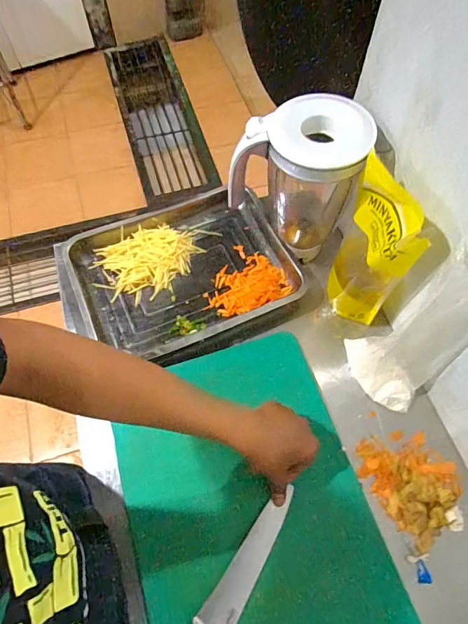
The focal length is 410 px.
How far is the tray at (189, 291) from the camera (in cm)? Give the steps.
Edge pixels: (65, 324), (287, 250)
Physical span ≈ 39.1 cm
Apparent span = sqrt((287 - 65)^2 + (324 - 250)^2) = 234 px
Distance from the camera = focal length * physical span / apparent span = 410 * 39.1 / 234 = 68.5 cm
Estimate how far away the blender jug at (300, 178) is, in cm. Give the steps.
Edge pixels: (352, 100), (281, 242)
Physical span ≈ 24.2 cm
Apparent span = sqrt((352 - 281)^2 + (242 - 100)^2) = 159 px
Distance from the camera = focal length * physical span / apparent span = 410 * 24.2 / 159 = 62.4 cm
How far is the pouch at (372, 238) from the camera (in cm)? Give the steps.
Edge pixels: (384, 165), (336, 314)
Physical span ≈ 22.2 cm
Apparent span = sqrt((384 - 336)^2 + (314 - 165)^2) = 157 px
Distance from the camera = focal length * physical span / apparent span = 410 * 22.2 / 157 = 58.0 cm
